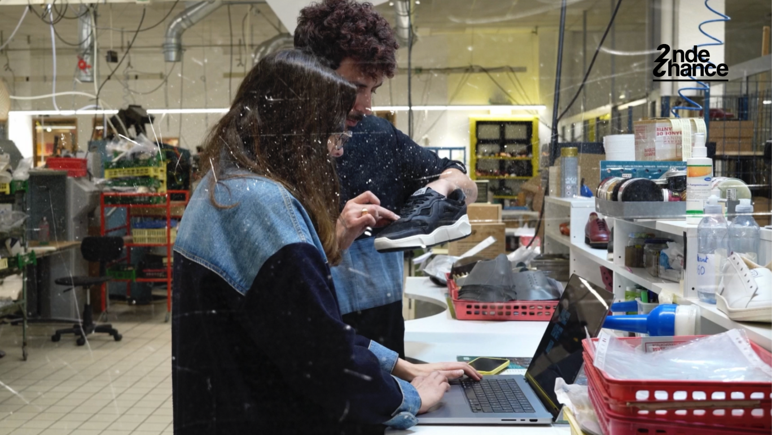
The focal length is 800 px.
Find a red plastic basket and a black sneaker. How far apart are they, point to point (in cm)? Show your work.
Red plastic basket: pixel (500, 308), depth ≈ 249.9 cm
Black sneaker: pixel (426, 222), depth ≈ 195.9 cm
Offset across the image ≈ 37.5 cm
Depth offset = 249.9 − 195.9 = 54.0 cm
Distance = √(offset across the image² + depth offset²) = √(37.5² + 54.0²) = 65.7 cm
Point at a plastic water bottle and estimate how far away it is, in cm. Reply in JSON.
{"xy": [710, 249], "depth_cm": 182.5}
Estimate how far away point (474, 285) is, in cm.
256.0
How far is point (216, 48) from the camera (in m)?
2.094
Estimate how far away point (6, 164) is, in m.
2.201
